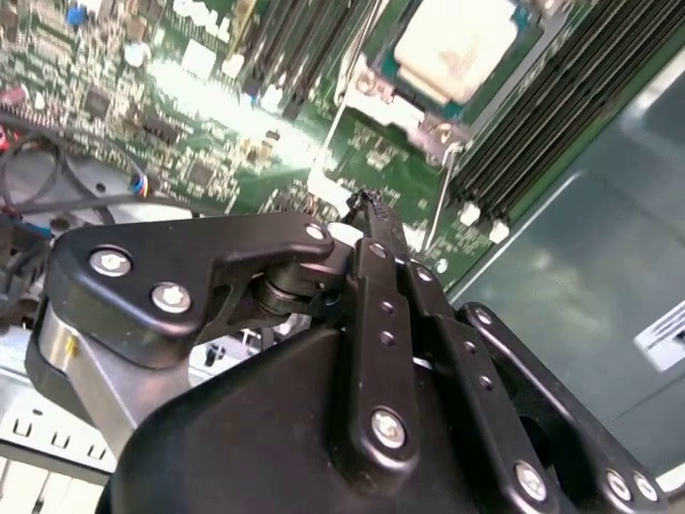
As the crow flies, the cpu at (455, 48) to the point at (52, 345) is 18.5 centimeters.
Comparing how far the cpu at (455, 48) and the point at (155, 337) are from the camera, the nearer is the point at (155, 337).
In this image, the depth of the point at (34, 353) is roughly 8.0 centimeters.
